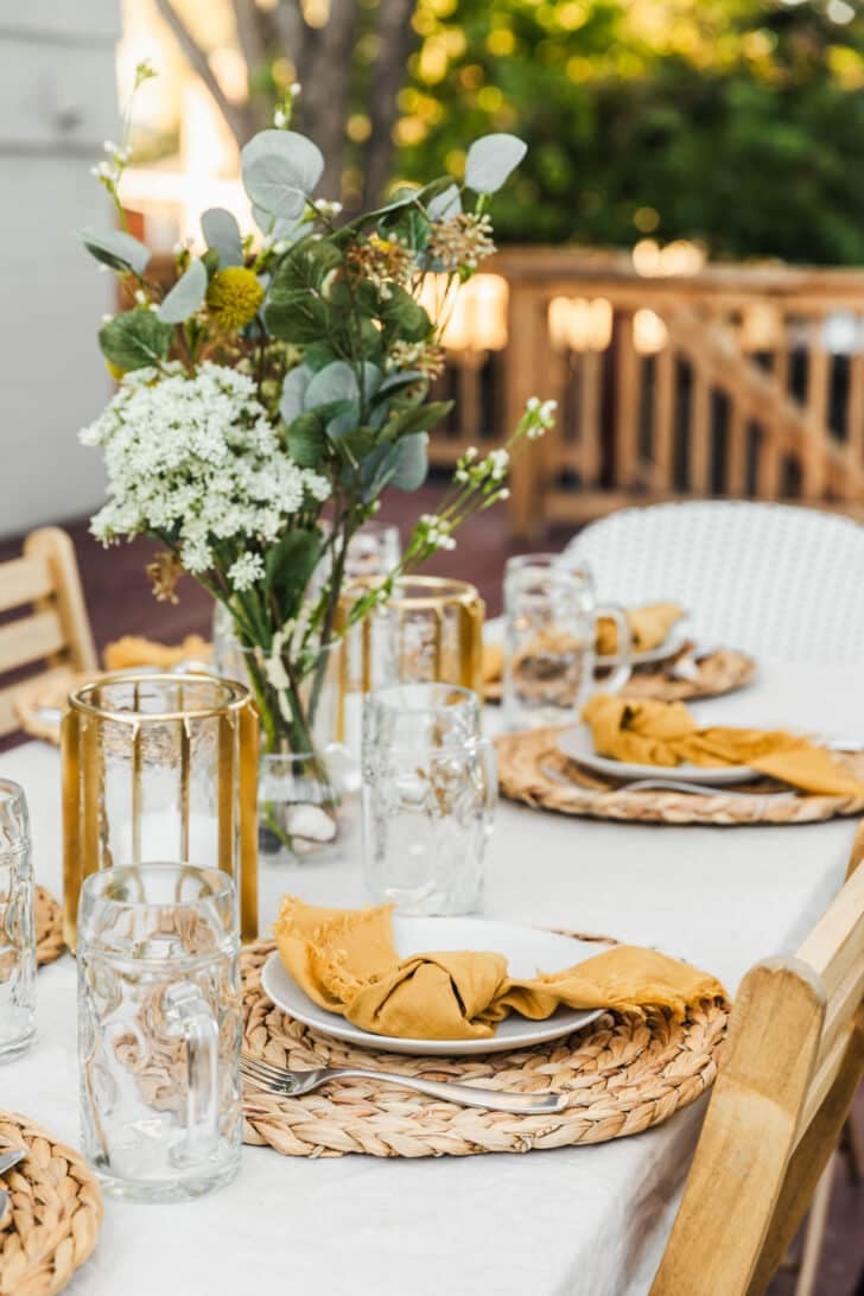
I'd like the distance from the camera to the woven wicker placemat seen at 415,1124.
1.58 m
I'd like the distance from the camera to pixel 184,421.
1.91 m
I'd like the distance from the camera to the silver fork seen at 431,1087.
1.62 m
I'd like the distance from the camera to pixel 691,1034.
1.69 m
